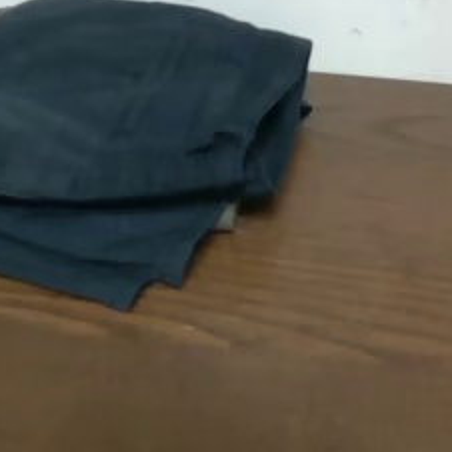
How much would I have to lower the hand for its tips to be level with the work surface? 0.166 meters
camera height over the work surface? 0.245 meters
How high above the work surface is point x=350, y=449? 0.000 meters
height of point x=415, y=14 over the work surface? 0.063 meters
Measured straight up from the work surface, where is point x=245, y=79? 0.053 meters
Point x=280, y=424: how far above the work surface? 0.000 meters
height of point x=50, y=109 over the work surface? 0.048 meters
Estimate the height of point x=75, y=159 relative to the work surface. 0.041 meters
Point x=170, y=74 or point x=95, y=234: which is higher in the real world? Point x=170, y=74
